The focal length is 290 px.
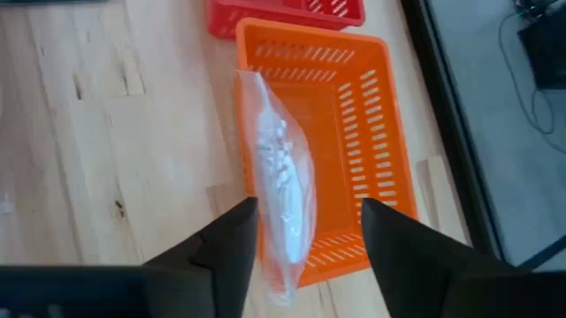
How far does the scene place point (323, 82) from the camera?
9.44 inches

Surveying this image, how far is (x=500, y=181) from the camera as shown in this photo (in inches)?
67.30

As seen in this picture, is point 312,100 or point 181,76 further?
point 312,100

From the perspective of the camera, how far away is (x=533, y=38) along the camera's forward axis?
2.089 m

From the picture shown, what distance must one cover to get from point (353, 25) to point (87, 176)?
0.201 m

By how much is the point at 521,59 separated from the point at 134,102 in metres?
2.685

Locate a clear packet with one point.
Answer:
(282, 191)

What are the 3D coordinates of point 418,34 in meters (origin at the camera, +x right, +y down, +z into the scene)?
(0.143, -0.134, 0.301)

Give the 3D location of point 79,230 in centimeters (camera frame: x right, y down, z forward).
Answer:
(-11.7, 4.0, 16.2)

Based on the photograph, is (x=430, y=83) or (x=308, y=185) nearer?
(x=308, y=185)

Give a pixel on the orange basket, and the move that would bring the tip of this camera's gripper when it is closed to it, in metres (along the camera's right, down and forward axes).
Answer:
(355, 132), offset (0.049, -0.041, 0.128)

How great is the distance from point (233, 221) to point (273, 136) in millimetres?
79

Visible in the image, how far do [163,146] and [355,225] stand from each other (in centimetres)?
15.6

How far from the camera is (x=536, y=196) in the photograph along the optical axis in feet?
6.017

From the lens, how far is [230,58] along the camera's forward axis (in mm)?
217

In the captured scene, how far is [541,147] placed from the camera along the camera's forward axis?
1953 millimetres

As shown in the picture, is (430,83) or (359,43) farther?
(430,83)

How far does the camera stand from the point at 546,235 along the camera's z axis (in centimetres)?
181.8

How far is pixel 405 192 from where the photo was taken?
0.653 feet
